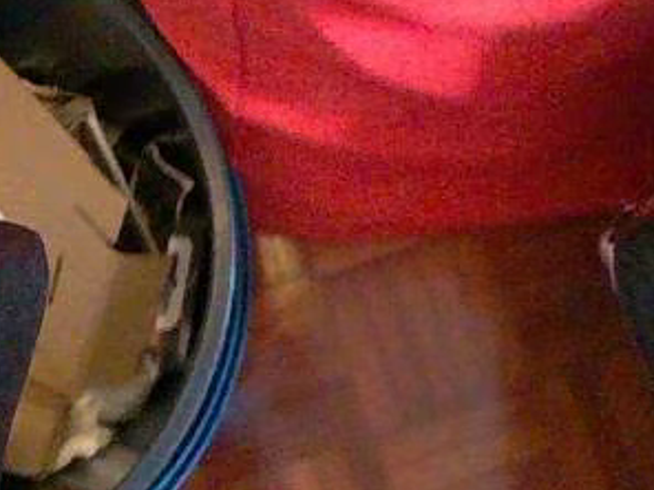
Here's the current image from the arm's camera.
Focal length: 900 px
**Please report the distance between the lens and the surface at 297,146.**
0.348 metres

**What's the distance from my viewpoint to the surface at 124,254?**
0.418 metres

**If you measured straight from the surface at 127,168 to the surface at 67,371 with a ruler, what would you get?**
0.107 metres

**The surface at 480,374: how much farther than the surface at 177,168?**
0.263 metres

